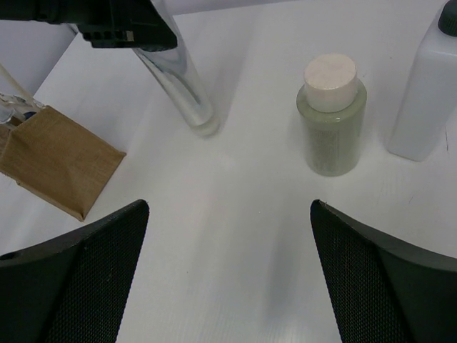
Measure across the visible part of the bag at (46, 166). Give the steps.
Real span ≈ 11.9 cm
Edge pixels: (31, 191), (74, 122)
Span in pixels = √((74 − 31)² + (191 − 122)²) = 81 px
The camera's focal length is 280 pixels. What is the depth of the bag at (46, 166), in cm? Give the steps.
Distance = focal length × real span ÷ span in pixels = 280 × 11.9 ÷ 81 = 41.1 cm
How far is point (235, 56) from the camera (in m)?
0.534
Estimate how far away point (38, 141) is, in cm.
39.7
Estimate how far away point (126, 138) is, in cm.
52.7
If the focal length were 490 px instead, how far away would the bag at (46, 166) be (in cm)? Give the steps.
Distance = focal length × real span ÷ span in pixels = 490 × 11.9 ÷ 81 = 72.0 cm
